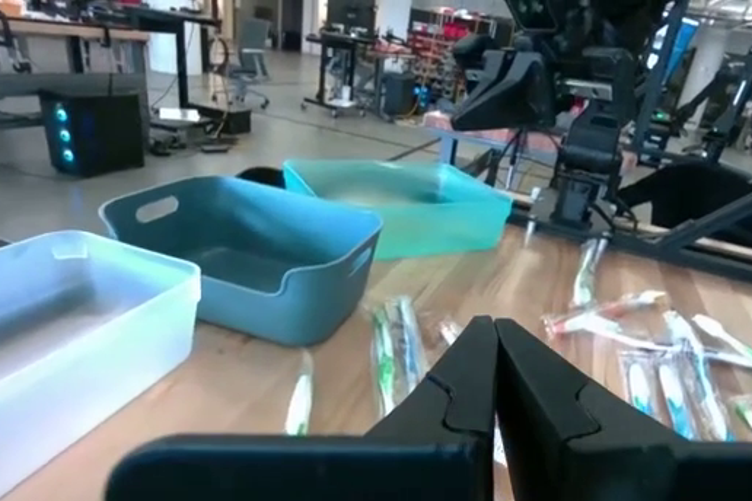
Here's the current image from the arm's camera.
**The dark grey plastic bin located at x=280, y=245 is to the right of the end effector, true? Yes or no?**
No

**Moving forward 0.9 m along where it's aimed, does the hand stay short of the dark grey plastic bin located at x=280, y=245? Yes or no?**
No

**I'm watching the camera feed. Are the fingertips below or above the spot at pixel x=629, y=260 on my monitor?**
Below

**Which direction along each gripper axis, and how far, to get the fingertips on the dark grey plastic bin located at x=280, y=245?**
Left by 0.184 m; down by 0.092 m; forward by 0.368 m

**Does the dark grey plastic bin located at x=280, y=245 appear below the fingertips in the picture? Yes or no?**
No

